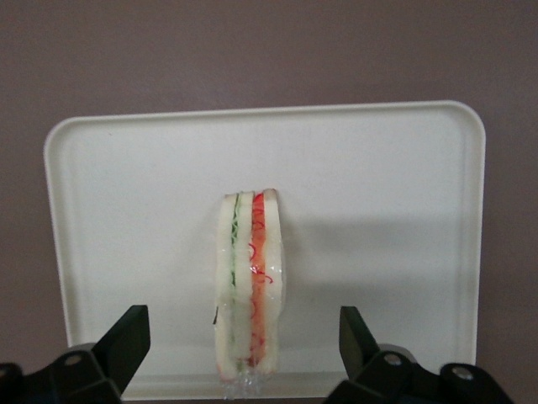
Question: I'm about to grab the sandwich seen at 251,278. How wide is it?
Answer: 5.1 centimeters.

